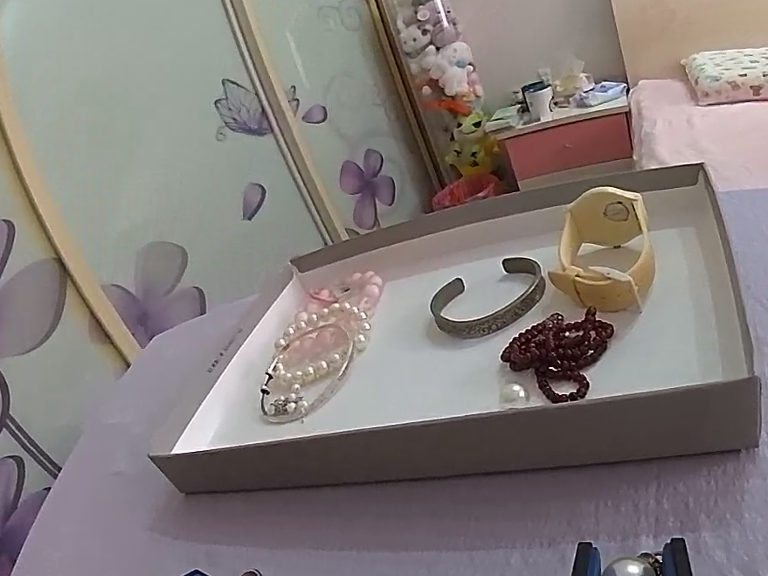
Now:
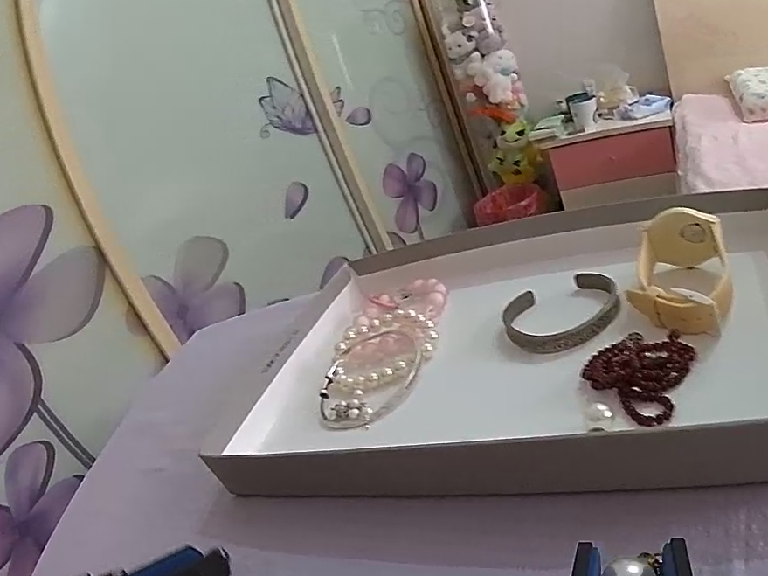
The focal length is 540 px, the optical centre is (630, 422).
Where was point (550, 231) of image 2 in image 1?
[482, 217]
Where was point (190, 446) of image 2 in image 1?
[143, 448]
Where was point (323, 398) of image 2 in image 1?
[264, 394]
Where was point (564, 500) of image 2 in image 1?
[480, 481]
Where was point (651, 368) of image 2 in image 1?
[568, 347]
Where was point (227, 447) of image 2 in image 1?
[175, 447]
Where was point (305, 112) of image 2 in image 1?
[260, 112]
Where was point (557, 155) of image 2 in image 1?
[514, 145]
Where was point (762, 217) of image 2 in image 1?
[690, 193]
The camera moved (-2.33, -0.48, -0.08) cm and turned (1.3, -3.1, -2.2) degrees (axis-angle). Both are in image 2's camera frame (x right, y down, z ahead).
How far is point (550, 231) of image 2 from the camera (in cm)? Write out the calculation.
Match in image 1: (482, 217)
Lens distortion: too large to triangulate
Estimated depth ≈ 34.9 cm
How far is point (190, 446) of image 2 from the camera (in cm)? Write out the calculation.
Match in image 1: (143, 448)
Lens distortion: too large to triangulate
Estimated depth ≈ 31.0 cm
